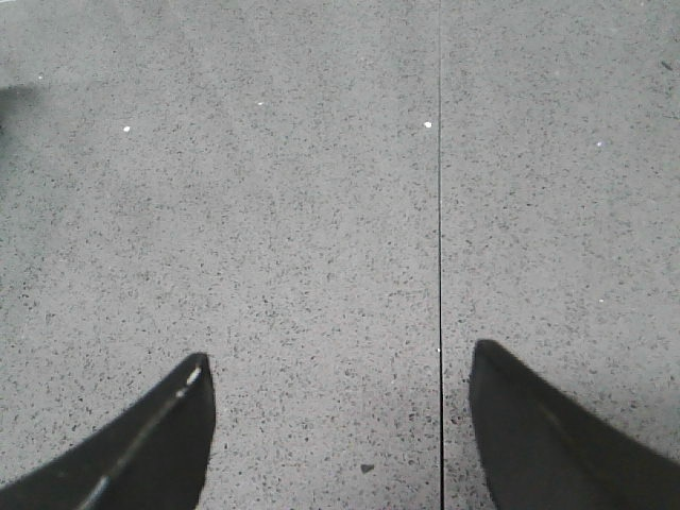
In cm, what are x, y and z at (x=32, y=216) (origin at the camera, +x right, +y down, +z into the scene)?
(-25.7, -2.2, 44.5)

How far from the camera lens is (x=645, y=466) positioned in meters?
0.068

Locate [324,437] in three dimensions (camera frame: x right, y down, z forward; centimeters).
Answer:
(-0.7, 11.5, 31.1)

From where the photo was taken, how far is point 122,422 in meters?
0.085

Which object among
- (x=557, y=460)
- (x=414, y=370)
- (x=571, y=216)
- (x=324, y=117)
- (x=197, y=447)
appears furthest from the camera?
(x=324, y=117)

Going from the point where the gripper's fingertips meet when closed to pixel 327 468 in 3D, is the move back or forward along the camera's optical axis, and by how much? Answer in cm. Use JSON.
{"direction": "forward", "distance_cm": 18.5}

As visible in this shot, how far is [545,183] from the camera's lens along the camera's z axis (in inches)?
14.55

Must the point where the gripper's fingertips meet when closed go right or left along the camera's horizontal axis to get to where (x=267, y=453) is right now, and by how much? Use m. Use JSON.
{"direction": "left", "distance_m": 0.044}

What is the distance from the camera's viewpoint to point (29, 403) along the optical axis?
14.10 inches

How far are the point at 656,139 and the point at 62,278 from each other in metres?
0.449

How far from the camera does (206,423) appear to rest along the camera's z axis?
0.105 meters

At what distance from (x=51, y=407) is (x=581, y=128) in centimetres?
42.0

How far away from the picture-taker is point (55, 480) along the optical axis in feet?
0.226

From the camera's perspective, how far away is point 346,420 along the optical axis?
1.027 ft

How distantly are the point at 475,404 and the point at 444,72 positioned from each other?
38.1cm

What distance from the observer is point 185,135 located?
46.2 cm

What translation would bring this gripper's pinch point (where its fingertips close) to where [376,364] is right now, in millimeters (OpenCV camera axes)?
(22, 44, 210)

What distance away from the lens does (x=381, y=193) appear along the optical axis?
39.1cm

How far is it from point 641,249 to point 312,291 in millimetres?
212

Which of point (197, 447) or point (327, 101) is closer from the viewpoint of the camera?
point (197, 447)

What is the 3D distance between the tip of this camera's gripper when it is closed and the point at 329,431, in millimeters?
211

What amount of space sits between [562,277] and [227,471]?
0.237m

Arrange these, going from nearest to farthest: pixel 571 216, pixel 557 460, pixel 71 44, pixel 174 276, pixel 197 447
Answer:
pixel 557 460, pixel 197 447, pixel 571 216, pixel 174 276, pixel 71 44

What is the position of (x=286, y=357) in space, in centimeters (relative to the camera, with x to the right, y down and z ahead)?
(-3.3, 7.4, 34.0)

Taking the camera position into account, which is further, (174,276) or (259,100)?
(259,100)

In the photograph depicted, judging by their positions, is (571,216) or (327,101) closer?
(571,216)

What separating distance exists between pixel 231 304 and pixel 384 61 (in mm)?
253
